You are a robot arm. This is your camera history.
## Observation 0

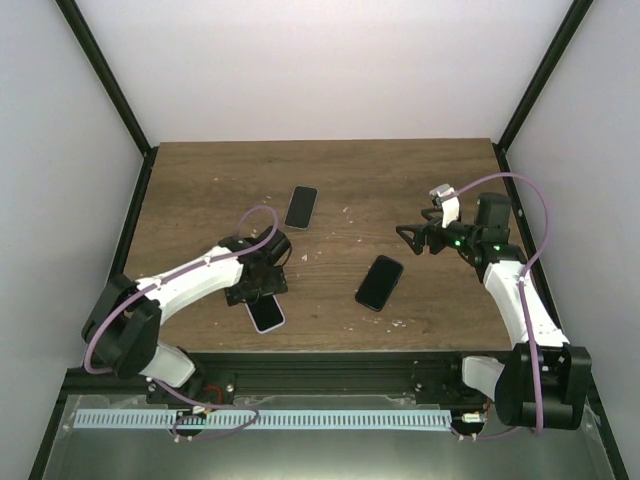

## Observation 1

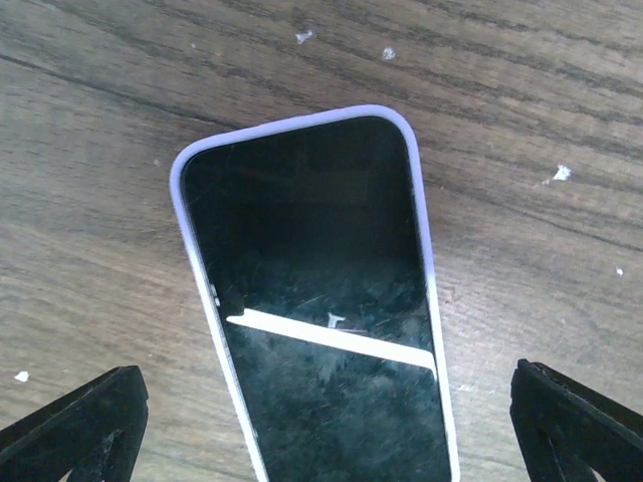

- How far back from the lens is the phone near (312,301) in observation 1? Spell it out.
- Thirteen centimetres
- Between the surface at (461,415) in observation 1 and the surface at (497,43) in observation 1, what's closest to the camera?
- The surface at (497,43) in observation 1
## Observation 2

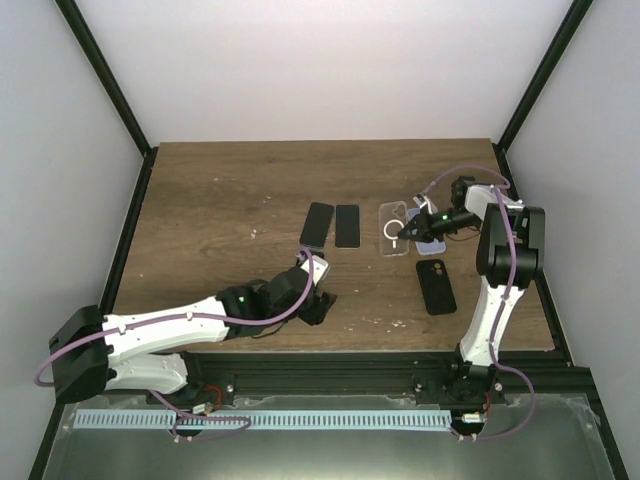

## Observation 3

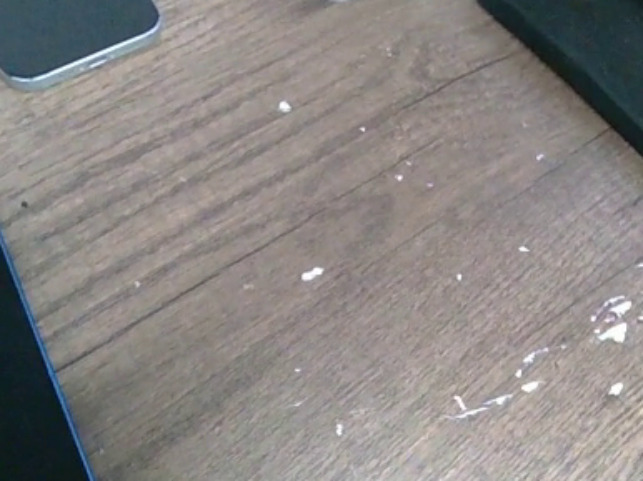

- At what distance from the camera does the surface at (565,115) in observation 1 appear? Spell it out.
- Twelve centimetres
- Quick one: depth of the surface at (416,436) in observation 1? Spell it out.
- Fourteen centimetres
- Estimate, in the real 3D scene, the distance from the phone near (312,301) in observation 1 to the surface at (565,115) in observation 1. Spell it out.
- Ten centimetres
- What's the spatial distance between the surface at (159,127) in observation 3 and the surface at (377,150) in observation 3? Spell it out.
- Nine centimetres
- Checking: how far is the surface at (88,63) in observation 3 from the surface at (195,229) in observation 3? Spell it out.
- Eight centimetres
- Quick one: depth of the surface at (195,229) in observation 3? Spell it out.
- Twenty-five centimetres
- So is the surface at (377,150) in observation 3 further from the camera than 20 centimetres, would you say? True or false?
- True
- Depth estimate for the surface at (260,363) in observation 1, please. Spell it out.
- Thirteen centimetres
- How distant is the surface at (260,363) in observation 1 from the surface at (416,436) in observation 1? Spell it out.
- Six centimetres
